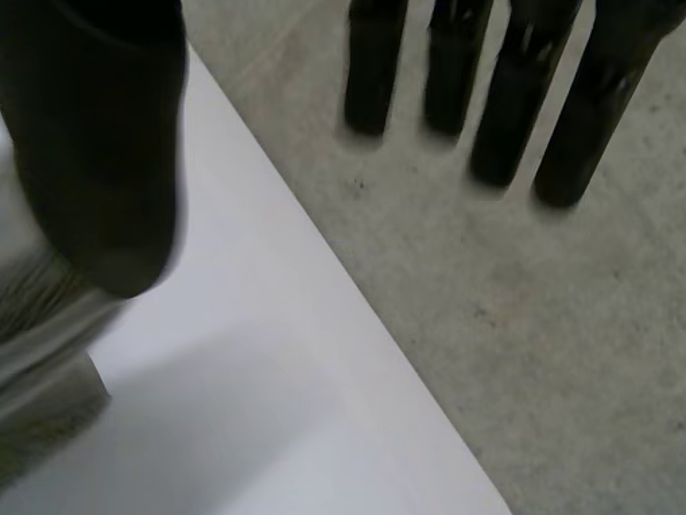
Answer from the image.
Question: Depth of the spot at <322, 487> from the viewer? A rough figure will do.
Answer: Maybe 38 cm.

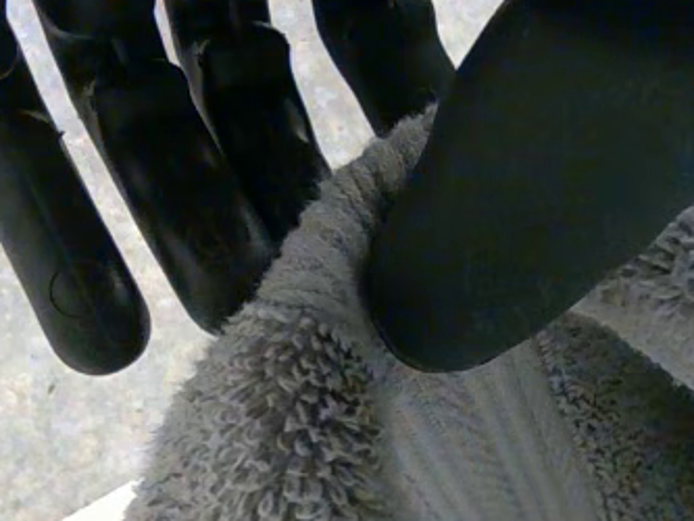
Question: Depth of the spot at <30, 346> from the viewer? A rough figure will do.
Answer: Maybe 64 cm.

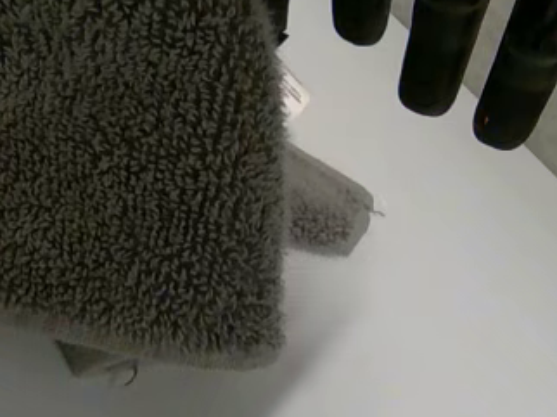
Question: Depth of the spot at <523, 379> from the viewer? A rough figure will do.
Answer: Maybe 32 cm.

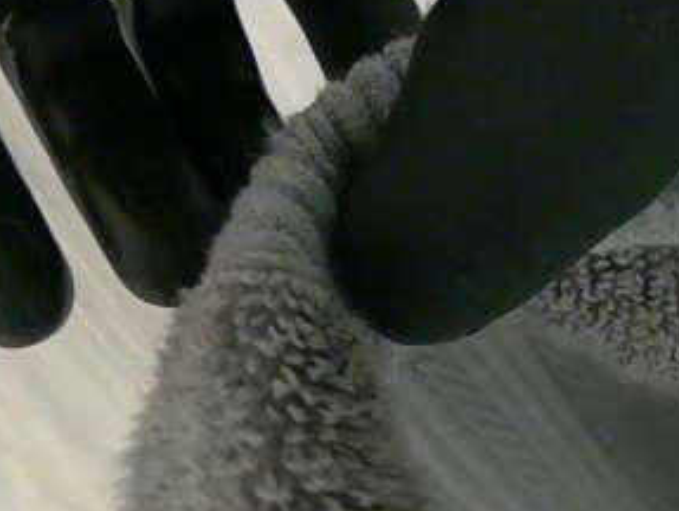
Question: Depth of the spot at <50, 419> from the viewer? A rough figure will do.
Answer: Maybe 64 cm.

